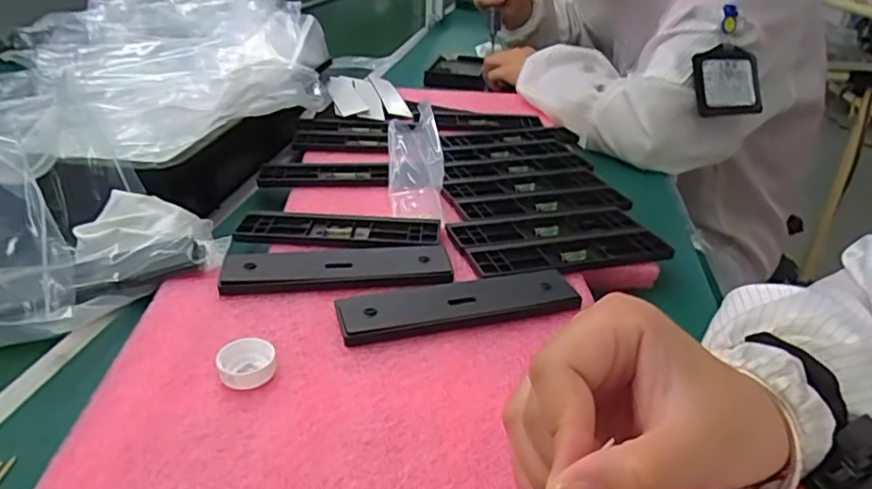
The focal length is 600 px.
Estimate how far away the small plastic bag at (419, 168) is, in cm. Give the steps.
Endpoints: (422, 102), (424, 219)
True span ≈ 11.2 cm
Span in the image = √((424 - 422)² + (219 - 102)²) = 117 px
Depth = focal length × true span / span in the image = 600 × 11.2 / 117 = 57.4 cm
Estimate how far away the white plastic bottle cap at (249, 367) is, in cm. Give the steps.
Endpoints: (215, 363), (277, 363)
True span ≈ 3.5 cm
Span in the image = 277 - 215 = 62 px
Depth = focal length × true span / span in the image = 600 × 3.5 / 62 = 33.9 cm
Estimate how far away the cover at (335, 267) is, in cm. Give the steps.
Endpoints: (219, 276), (450, 263)
True span ≈ 16.5 cm
Span in the image = √((450 - 219)² + (276 - 263)²) = 231 px
Depth = focal length × true span / span in the image = 600 × 16.5 / 231 = 42.9 cm
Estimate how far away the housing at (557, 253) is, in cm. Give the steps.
Endpoints: (473, 268), (667, 243)
True span ≈ 15.0 cm
Span in the image = √((667 - 473)² + (268 - 243)²) = 196 px
Depth = focal length × true span / span in the image = 600 × 15.0 / 196 = 45.9 cm
